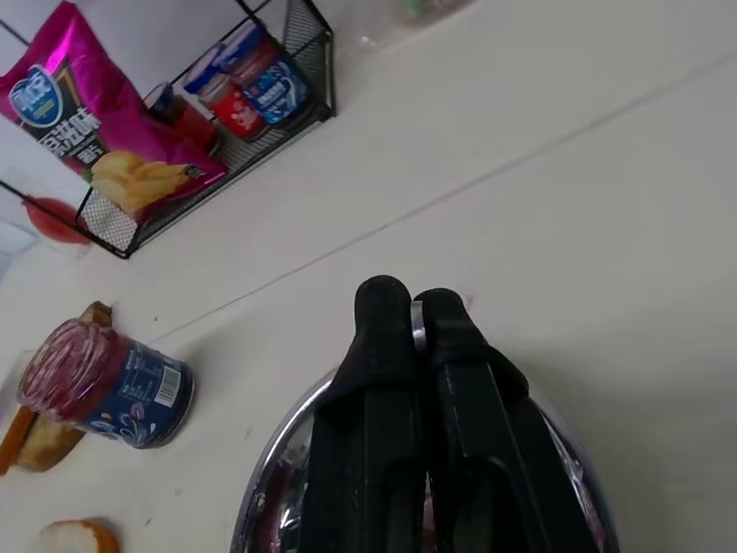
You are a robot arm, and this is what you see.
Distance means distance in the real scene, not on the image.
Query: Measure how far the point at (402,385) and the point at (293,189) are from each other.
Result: 32.3 centimetres
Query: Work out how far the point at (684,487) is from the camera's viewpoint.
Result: 12.4 centimetres
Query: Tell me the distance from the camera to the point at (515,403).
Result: 7.0 centimetres
